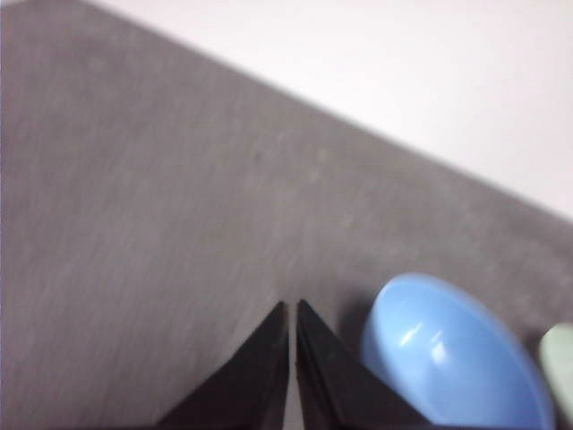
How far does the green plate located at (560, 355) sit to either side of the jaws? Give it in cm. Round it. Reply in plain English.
Approximately 28 centimetres right.

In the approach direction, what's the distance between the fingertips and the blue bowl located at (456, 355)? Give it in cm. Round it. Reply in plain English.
Looks like 17 centimetres.

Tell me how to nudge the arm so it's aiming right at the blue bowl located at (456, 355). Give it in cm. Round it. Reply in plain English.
13 centimetres right and 15 centimetres down to line up with the blue bowl located at (456, 355).

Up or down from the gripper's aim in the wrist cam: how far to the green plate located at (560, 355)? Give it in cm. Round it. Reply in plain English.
22 centimetres down.

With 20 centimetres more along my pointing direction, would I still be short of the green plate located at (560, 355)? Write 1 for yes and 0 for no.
1

